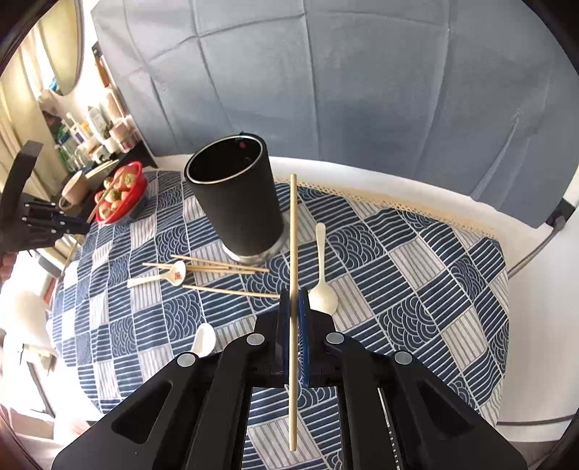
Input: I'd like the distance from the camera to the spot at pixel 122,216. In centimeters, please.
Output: 40.0 cm
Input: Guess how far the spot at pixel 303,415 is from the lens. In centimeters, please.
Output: 21.4 cm
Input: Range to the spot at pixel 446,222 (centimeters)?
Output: 34.0 cm
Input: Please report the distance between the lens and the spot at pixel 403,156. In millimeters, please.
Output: 360 mm
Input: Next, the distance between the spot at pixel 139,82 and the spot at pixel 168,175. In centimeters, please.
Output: 29.1 cm
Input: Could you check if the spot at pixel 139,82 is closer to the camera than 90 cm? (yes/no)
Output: yes
